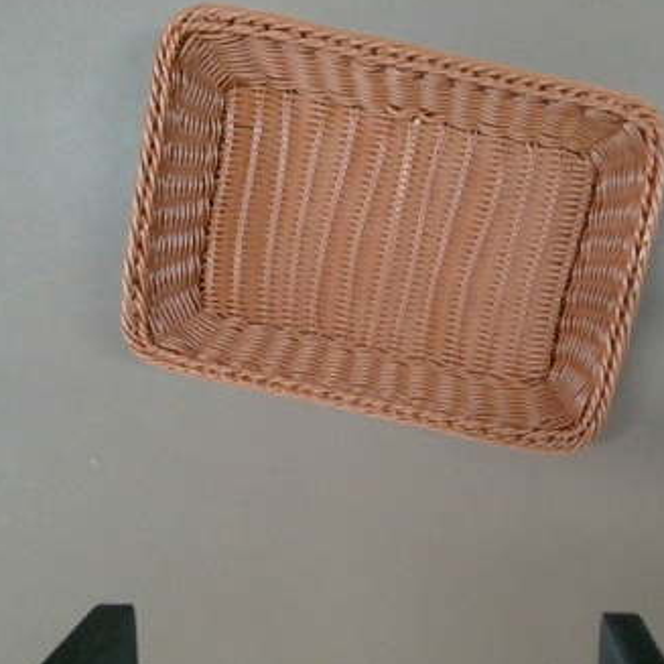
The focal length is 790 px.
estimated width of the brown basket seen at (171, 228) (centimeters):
24.5
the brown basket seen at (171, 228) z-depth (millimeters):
559
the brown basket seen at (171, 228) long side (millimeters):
347
